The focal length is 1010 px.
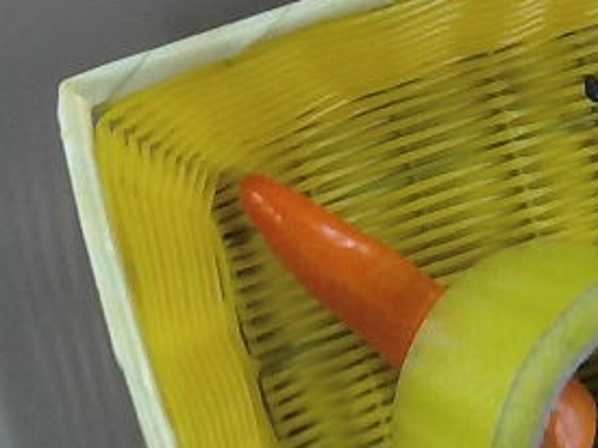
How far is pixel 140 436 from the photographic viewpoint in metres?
0.348

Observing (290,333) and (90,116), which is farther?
(290,333)

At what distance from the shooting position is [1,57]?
1.105 ft

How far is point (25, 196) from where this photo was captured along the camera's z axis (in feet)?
1.115

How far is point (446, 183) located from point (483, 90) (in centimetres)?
3.4

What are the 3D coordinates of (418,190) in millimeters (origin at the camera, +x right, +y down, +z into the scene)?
(41, -11, 350)

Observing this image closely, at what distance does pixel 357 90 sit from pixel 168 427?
0.129 metres

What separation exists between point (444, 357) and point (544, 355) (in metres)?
0.032

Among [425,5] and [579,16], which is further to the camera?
[579,16]

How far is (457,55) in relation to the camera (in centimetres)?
34.4

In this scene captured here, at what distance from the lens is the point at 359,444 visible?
0.351m

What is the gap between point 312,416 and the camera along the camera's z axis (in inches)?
13.74

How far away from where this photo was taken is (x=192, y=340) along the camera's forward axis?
0.311m

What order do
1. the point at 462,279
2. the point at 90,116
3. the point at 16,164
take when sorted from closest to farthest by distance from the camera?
the point at 90,116 → the point at 462,279 → the point at 16,164

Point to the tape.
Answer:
(596, 440)

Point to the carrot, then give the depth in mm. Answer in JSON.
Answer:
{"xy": [346, 264], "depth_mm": 323}

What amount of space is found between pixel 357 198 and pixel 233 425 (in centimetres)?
8.8

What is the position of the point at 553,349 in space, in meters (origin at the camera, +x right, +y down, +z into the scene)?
(0.069, 0.034, 0.278)

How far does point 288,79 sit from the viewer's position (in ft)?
1.036
